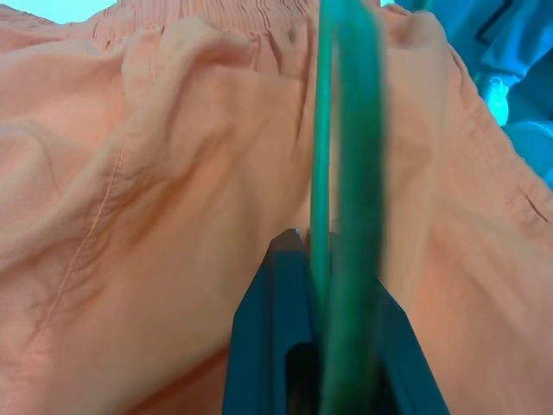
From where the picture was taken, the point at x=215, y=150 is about 11.5 cm away.
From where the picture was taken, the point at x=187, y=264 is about 9.8 cm away.
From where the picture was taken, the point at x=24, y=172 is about 9.9 cm away.
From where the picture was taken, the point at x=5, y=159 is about 10.0 cm away.
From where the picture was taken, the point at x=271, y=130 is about 12.2 cm away.
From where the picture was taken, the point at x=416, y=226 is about 10.6 cm away.
